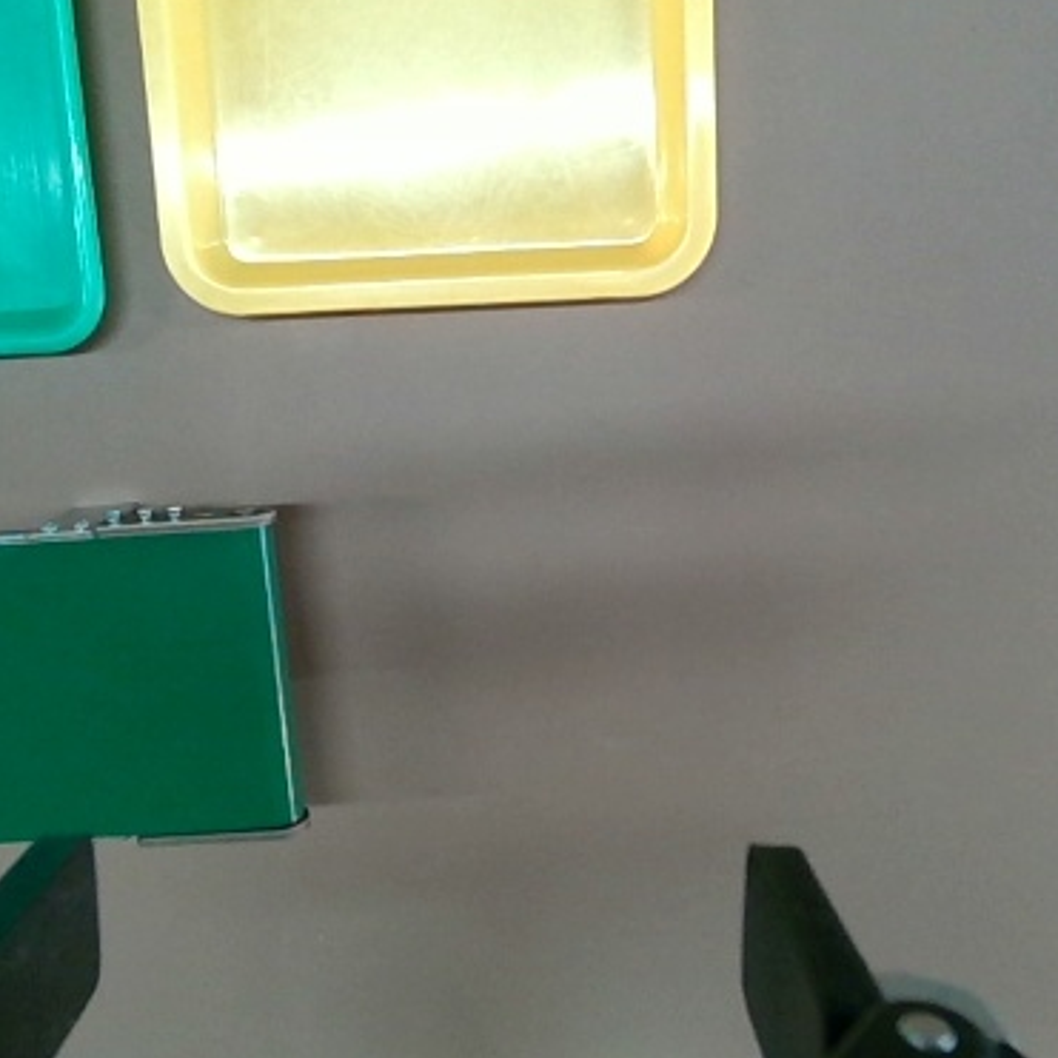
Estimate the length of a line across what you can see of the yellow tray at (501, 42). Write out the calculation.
Actual span ≈ 26.3 cm
Edge pixels: (145, 49), (712, 39)
Apparent span = sqrt((712 - 145)^2 + (49 - 39)^2) = 567 px
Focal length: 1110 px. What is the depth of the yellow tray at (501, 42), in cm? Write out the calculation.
Distance from the camera = focal length * actual span / apparent span = 1110 * 26.3 / 567 = 51.5 cm
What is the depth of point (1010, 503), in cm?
57.0
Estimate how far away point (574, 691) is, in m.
0.591
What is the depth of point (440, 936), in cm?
61.7
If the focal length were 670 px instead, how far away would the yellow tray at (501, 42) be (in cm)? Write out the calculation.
Distance from the camera = focal length * actual span / apparent span = 670 * 26.3 / 567 = 31.1 cm
